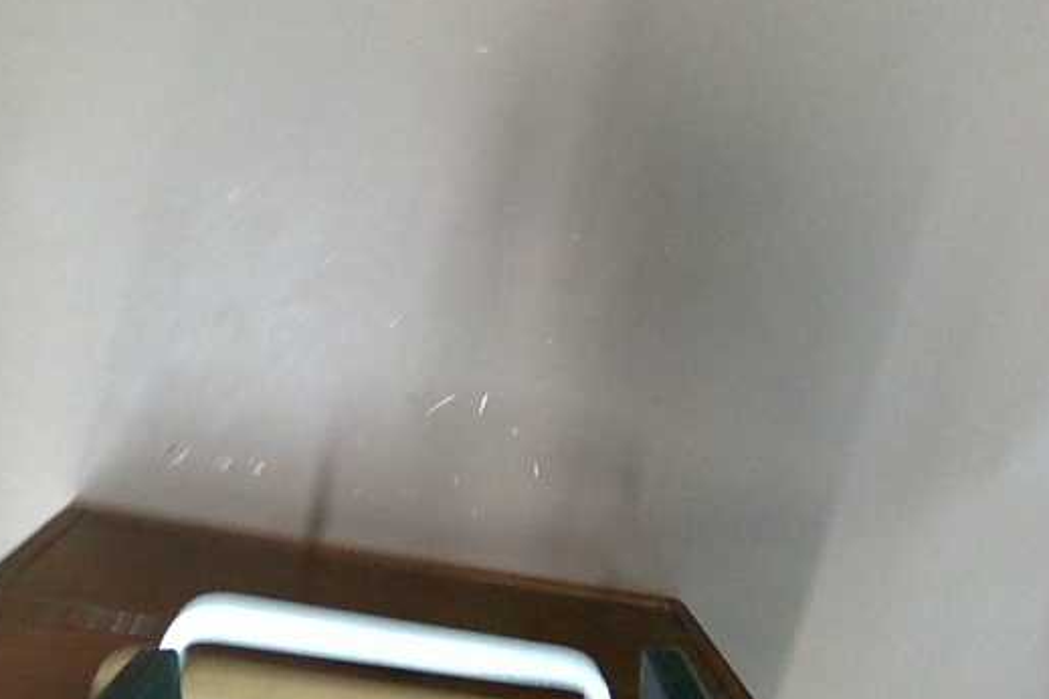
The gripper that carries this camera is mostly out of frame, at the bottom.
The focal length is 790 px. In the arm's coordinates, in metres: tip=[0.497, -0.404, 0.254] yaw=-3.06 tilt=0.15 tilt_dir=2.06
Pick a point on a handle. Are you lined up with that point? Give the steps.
Handle: pixel (219, 619)
Where the gripper would land: (412, 394)
Offset right in the image ≈ -0.070 m
Offset up in the image ≈ -0.044 m
Image right, in the arm's axes = (cos(yaw), sin(yaw)) = (cos(-3.06), sin(-3.06)) = (-0.997, -0.082)
Image up, in the arm's axes = (-sin(yaw), cos(yaw)) = (0.082, -0.997)
Move = offset right × image right + offset up × image up = -0.070 × (-0.997, -0.082) + (-0.044) × (0.082, -0.997) = (0.066, 0.050) m
Goal = tip + move = (0.497, -0.404) + (0.066, 0.050) = (0.563, -0.354) m
Distance to move = √(0.066² + 0.050²) = 0.083 m
Lined up (within 0.02 m)? 0.083 ≥ 0.02, so no
